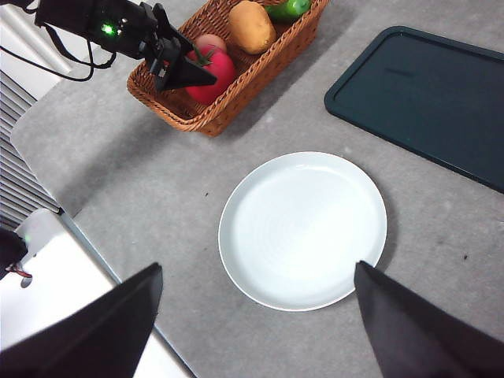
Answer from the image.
Gripper aimed at the basket near (228, 83), within 0.03 metres? Answer yes or no.
Answer: no
I need to know whether the plate near (303, 228) is less than 0.1 metres from the hand's fingertips. Answer yes or no.
Answer: no
how far do I still have to push forward to be even with the basket near (228, 83)
A rough figure will do.
Answer: Around 0.41 metres to go.
